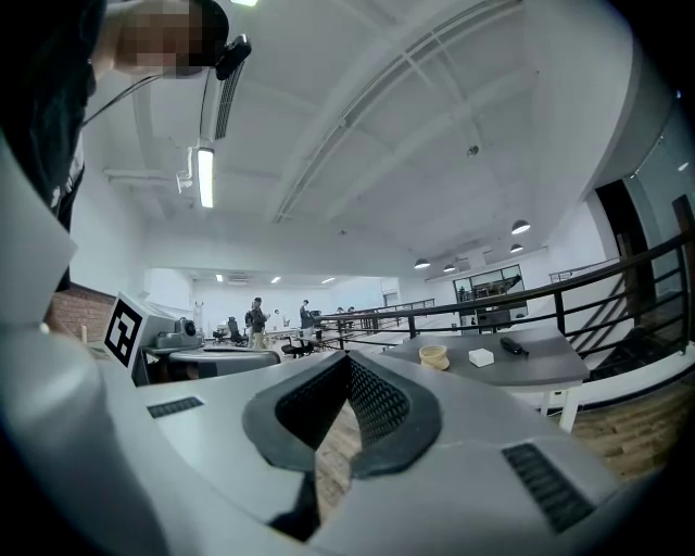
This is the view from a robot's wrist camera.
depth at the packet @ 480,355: 0.61 m
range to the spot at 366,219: 4.77 m
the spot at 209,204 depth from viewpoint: 2.03 m
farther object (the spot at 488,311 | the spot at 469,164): The spot at 488,311
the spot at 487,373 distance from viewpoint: 0.52 m
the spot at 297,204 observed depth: 3.66 m
